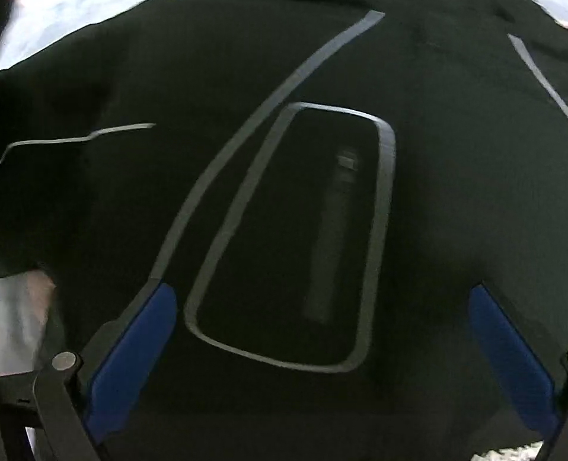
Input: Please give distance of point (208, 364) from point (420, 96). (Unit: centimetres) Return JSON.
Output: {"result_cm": 22.5}
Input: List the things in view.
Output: Dark fabric item with grey lines, blue-padded gripper fingers, pale background
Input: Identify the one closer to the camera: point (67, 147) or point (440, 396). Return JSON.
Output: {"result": "point (440, 396)"}
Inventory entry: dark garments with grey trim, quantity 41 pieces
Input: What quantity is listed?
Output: 41 pieces
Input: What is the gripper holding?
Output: Nothing visible between its fingers
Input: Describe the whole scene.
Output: A dark, nearly black fabric item, possibly a garment, fills most of the view. Grey lines run across it, including one forming a rounded closed outline near the middle. Two blue-padded gripper fingers appear at the lower left and right, and pale areas show at the edges.
